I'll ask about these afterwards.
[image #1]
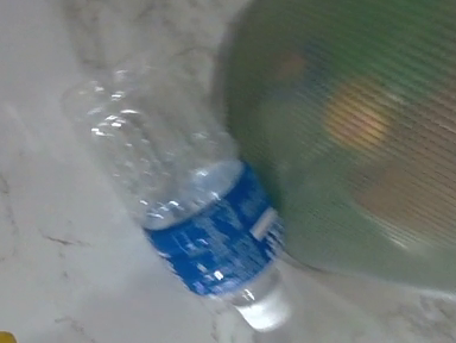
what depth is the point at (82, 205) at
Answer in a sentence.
Seen from the camera, the point at (82, 205) lies at a depth of 24.1 cm.

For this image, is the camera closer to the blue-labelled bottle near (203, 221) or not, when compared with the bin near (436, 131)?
no

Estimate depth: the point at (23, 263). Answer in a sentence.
The z-distance from the camera to the point at (23, 263) is 22.2 cm.

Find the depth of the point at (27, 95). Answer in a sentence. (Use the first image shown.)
From the lens, the point at (27, 95) is about 23.0 cm away.

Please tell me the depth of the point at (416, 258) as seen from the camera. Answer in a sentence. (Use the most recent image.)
The camera is separated from the point at (416, 258) by 22.2 cm.

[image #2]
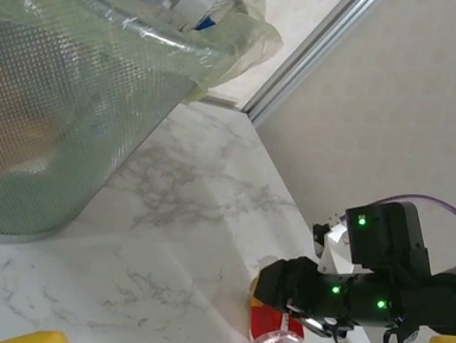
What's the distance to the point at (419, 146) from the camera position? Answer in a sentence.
The range from the camera to the point at (419, 146) is 78.7 cm.

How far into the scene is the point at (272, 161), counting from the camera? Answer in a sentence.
The camera is separated from the point at (272, 161) by 99.6 cm.

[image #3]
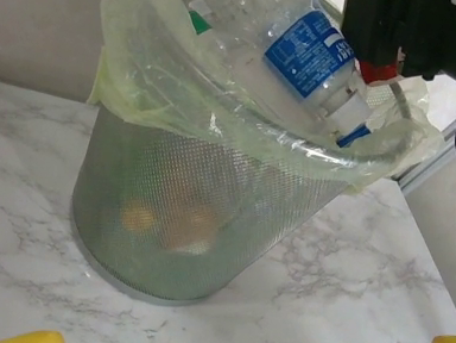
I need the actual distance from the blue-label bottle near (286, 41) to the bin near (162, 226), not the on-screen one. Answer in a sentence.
The blue-label bottle near (286, 41) and the bin near (162, 226) are 18.1 cm apart.

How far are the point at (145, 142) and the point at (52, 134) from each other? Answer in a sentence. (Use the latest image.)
distance from the point at (145, 142) to the point at (52, 134) is roughly 27.0 cm

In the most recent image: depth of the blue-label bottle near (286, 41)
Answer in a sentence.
The camera is separated from the blue-label bottle near (286, 41) by 35.1 cm.

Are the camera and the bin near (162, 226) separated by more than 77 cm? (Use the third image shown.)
no

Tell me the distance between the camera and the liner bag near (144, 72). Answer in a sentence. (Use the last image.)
The estimated depth of the liner bag near (144, 72) from the camera is 30.2 cm.

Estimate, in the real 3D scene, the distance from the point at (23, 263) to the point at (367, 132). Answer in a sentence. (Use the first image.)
Going straight from the point at (23, 263) to the point at (367, 132) covers 17.0 cm.

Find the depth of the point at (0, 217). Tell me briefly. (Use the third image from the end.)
The depth at the point at (0, 217) is 21.8 cm.

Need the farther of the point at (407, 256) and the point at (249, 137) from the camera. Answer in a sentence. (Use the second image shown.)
Between the point at (407, 256) and the point at (249, 137), the one lying at greater depth is the point at (249, 137).

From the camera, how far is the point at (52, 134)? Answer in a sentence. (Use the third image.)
Looking through the camera, the point at (52, 134) is about 57.2 cm away.

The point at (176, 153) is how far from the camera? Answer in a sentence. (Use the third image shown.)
Looking through the camera, the point at (176, 153) is about 33.9 cm away.

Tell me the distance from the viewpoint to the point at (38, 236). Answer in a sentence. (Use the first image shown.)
The z-distance from the camera to the point at (38, 236) is 22.7 cm.

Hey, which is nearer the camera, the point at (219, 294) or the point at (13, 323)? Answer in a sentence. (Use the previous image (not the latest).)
For the point at (219, 294) versus the point at (13, 323), closer to the camera is the point at (13, 323).

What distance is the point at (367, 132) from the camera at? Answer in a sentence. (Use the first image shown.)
The estimated depth of the point at (367, 132) from the camera is 19.8 cm.

